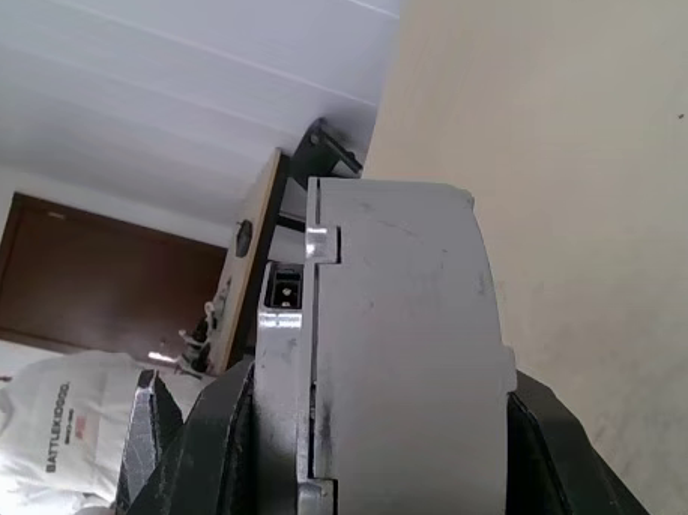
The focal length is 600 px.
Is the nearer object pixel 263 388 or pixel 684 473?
pixel 263 388

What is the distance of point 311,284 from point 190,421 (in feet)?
0.078

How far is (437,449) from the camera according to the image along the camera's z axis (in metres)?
0.070

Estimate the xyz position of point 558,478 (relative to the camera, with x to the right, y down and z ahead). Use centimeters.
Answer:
(2.4, 2.5, 6.7)

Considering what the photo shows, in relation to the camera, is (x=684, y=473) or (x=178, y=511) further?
(x=684, y=473)

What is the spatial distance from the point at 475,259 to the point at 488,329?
0.011m

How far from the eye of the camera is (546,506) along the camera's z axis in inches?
2.65

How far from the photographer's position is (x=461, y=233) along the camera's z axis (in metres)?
0.086

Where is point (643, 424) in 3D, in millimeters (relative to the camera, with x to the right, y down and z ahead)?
(116, 65, 234)

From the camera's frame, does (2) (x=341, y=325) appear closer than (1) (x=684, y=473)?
Yes

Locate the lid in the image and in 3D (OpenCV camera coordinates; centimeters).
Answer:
(401, 382), at (0.7, 1.5, 7.3)

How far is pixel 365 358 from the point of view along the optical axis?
0.073m

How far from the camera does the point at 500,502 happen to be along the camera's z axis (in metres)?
0.070

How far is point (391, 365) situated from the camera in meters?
0.073

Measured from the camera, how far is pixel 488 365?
2.93 inches

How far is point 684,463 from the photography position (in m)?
0.213

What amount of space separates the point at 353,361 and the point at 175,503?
0.027 m
